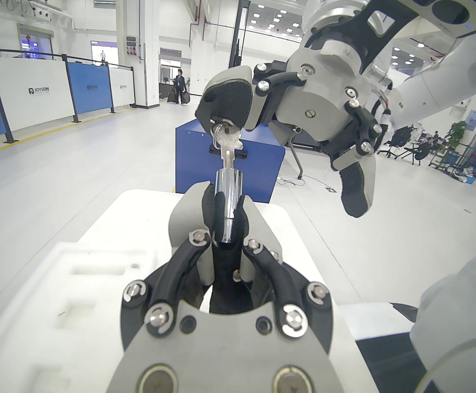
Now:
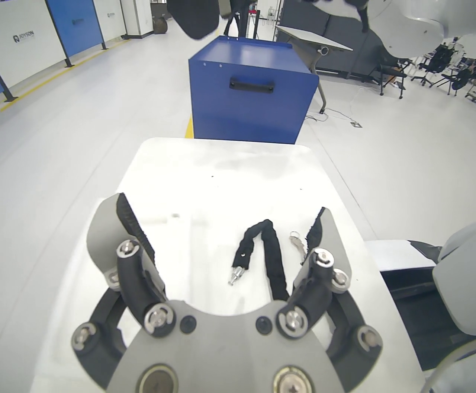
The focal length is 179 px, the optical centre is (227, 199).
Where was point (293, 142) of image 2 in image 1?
[267, 201]
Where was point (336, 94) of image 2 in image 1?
[311, 164]
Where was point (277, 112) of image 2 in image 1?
[251, 175]
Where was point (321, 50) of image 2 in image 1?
[295, 129]
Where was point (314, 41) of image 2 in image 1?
[288, 122]
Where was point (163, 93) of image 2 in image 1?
[158, 154]
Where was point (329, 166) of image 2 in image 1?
[308, 226]
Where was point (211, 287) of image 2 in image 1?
hidden
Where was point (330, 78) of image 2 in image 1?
[306, 151]
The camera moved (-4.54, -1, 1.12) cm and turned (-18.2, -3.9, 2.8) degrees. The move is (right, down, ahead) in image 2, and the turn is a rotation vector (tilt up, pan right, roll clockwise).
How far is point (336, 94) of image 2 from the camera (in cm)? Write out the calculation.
In image 1: (311, 164)
Lens distortion: small
With the camera's turn undone = (311, 164) rotated by (18.2, 3.9, -2.8) degrees = (335, 90)
Parallax in y = 90 - 94 = -4 px, too small to triangulate
Estimated depth ≈ 285.4 cm
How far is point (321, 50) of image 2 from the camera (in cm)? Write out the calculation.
In image 1: (295, 129)
Lens distortion: too large to triangulate
Estimated depth ≈ 179.3 cm
